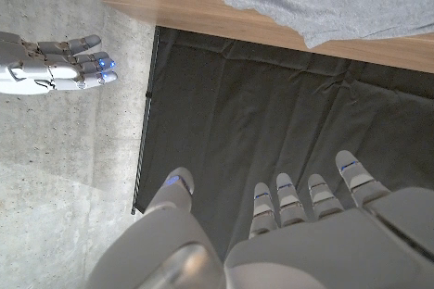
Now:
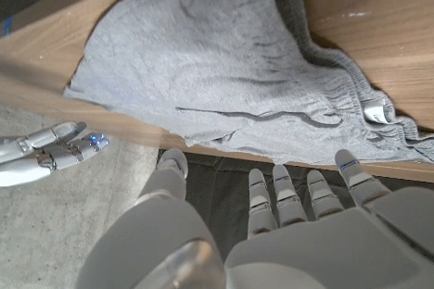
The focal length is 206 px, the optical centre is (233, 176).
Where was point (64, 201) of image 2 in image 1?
hidden
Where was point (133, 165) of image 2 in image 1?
[124, 45]
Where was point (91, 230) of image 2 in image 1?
[81, 118]
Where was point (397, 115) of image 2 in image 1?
out of view
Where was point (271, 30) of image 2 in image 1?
out of view
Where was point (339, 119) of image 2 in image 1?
out of view
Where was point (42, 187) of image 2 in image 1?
hidden
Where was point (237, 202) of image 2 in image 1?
[247, 102]
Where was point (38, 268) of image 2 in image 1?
[26, 150]
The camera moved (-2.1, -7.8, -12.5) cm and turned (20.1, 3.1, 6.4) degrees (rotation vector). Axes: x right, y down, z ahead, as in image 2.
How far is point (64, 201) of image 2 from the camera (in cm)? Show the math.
In image 1: hidden, so can't triangulate
Depth ≈ 84.7 cm
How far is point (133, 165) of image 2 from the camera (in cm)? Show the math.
In image 1: (124, 45)
Lens distortion: small, but non-square pixels can throw off triangulation
Depth ≈ 110.4 cm
